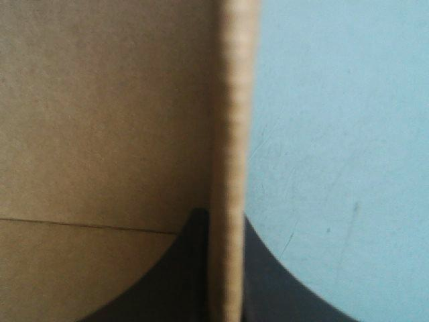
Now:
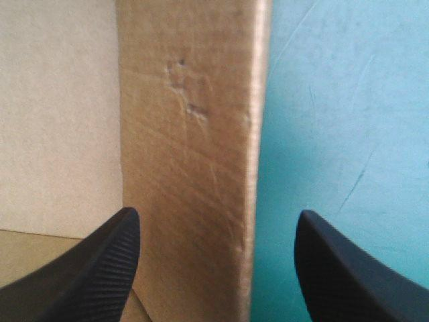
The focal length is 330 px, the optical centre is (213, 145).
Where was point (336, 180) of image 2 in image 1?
[271, 241]
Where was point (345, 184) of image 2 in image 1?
[277, 244]
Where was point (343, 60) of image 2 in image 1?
[274, 172]
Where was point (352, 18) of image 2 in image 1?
[279, 152]
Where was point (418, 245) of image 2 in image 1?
[318, 284]
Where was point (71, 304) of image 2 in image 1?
on the gripper
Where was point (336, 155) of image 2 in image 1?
[272, 226]
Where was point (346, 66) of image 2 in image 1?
[276, 176]
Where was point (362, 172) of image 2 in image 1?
[286, 237]
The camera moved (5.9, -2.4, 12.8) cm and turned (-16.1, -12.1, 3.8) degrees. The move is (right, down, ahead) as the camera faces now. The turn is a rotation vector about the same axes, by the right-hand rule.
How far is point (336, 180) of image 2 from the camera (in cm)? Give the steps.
In image 1: (271, 241)
Lens distortion: small
With the camera's turn undone = (271, 241) rotated by (16.1, 12.1, -3.8) degrees = (347, 142)
Shift in y = 142 - 180 = -38 px
Pixels from centre = 142 - 145 = -3 px
Depth = (focal length * move down - pixels from centre * move ahead) / shift = (330 * (-2.4) - (-3) * 12.8) / (-38) = (-792 - (-38.4)) / (-38) = -753.6 / (-38) = 19.8 cm
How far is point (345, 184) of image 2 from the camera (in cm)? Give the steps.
In image 1: (277, 244)
Lens distortion: small
With the camera's turn undone = (277, 244) rotated by (16.1, 12.1, -3.8) degrees = (353, 145)
Shift in y = 145 - 184 = -39 px
Pixels from centre = 145 - 145 = 0 px
Depth = (focal length * move down - pixels from centre * move ahead) / shift = (330 * (-2.4) - 0 * 12.8) / (-39) = (-792 - 0) / (-39) = -792 / (-39) = 20.3 cm
